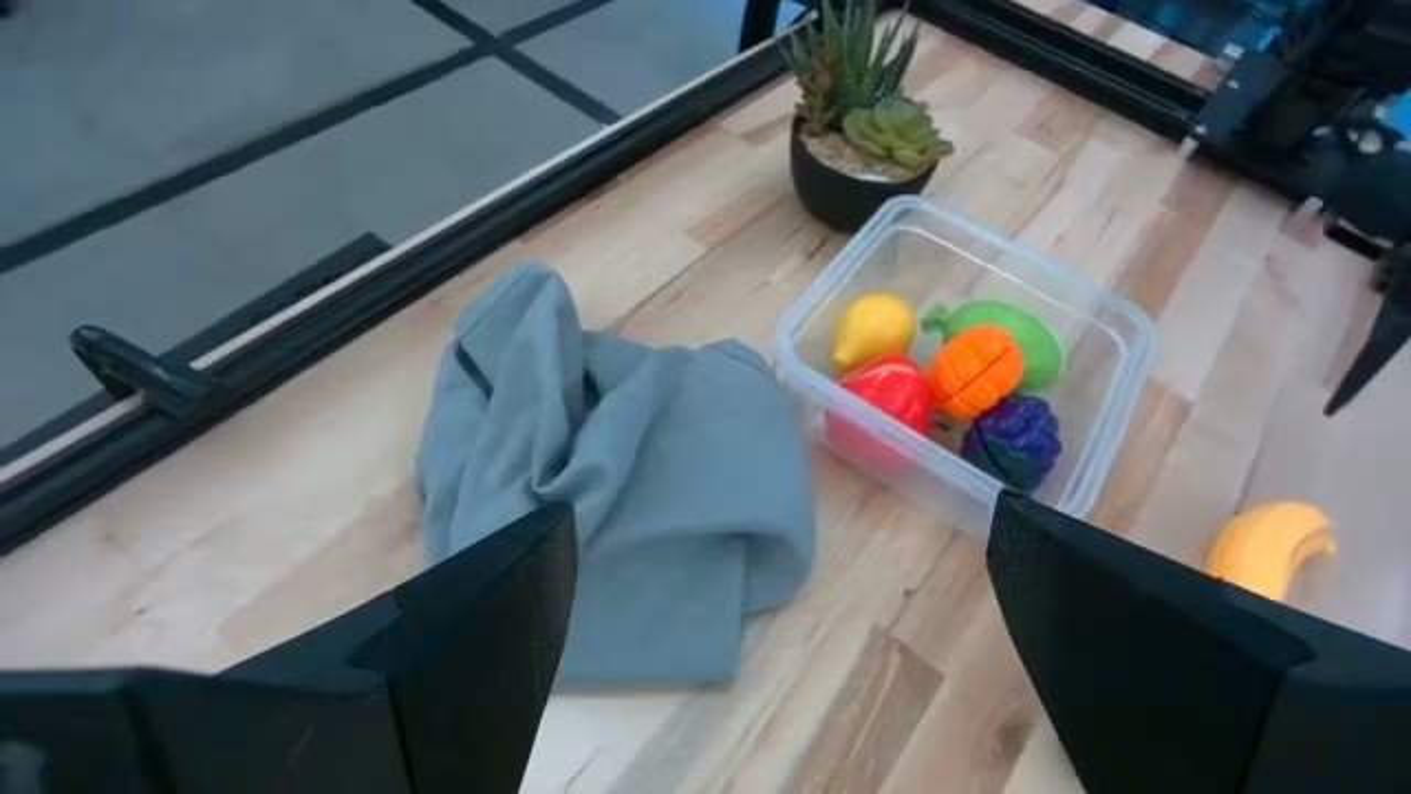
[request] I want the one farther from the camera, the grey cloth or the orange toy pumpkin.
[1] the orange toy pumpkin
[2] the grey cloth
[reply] 1
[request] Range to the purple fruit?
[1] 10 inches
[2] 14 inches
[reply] 2
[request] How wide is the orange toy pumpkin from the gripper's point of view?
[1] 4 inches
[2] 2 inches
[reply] 2
